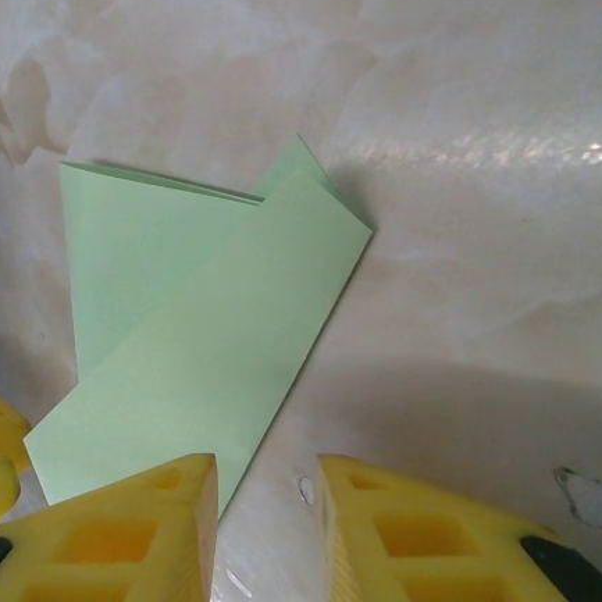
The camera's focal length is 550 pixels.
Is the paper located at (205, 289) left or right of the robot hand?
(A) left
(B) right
A
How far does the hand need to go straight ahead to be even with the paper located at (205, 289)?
2.1 centimeters
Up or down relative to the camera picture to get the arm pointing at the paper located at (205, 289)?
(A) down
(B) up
B
